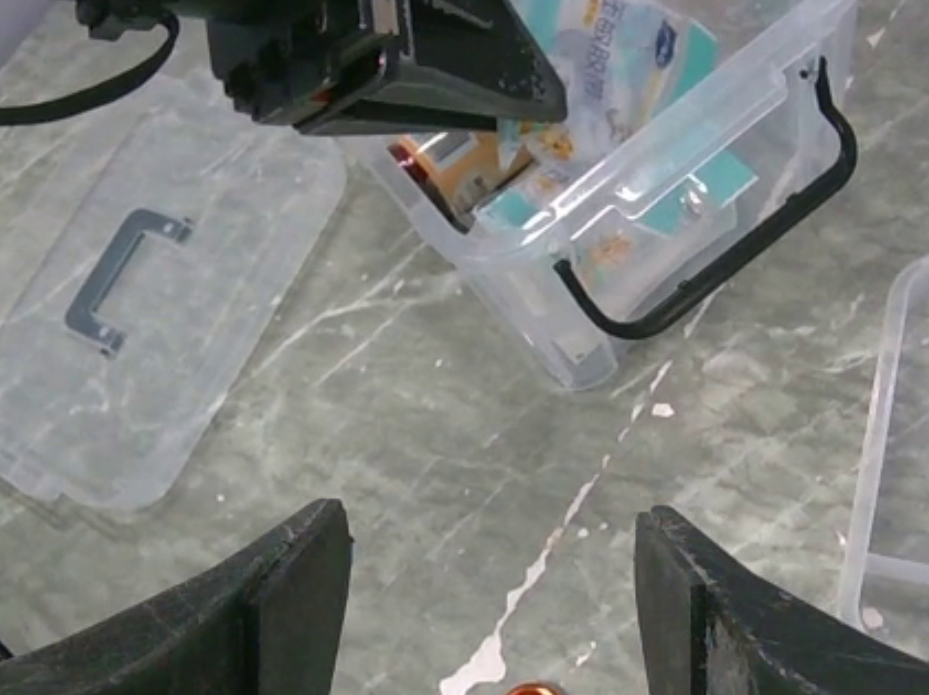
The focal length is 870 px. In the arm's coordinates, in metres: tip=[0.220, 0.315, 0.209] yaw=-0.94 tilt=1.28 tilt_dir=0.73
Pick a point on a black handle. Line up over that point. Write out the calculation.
Black handle: pixel (795, 212)
Spot straight below the gripper: (677, 651)
Gap right in the image ≈ 0.059 m
Gap up in the image ≈ 0.134 m
Image right, in the arm's axes = (cos(yaw), sin(yaw)) = (cos(-0.94), sin(-0.94)) = (0.590, -0.808)
Image up, in the arm's axes = (-sin(yaw), cos(yaw)) = (0.808, 0.590)
Move = gap right * image right + gap up * image up = 0.059 * (0.590, -0.808) + 0.134 * (0.808, 0.590) = (0.143, 0.031) m
New position = tip + move = (0.220, 0.315) + (0.143, 0.031) = (0.363, 0.346) m
Distance to move = sqrt(0.143^2 + 0.031^2) = 0.146 m
Lined up already (within 0.02 m)? 0.146 >= 0.02, so no
